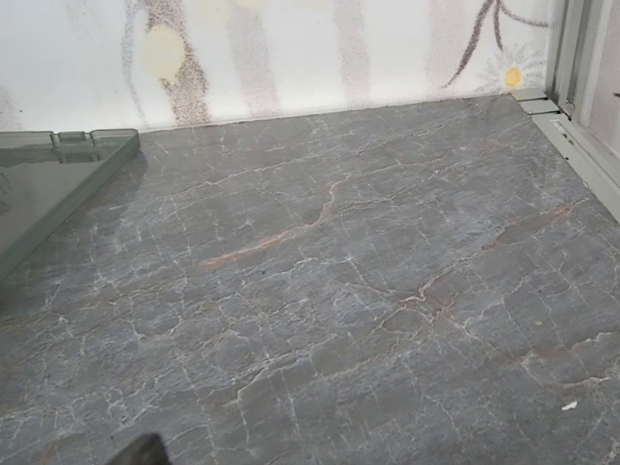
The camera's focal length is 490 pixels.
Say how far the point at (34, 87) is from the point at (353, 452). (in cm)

Roughly 43.0 centimetres

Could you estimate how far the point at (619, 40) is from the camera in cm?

Roughly 39.6 centimetres

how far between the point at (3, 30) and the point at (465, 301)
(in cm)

Roughly 43.7 centimetres

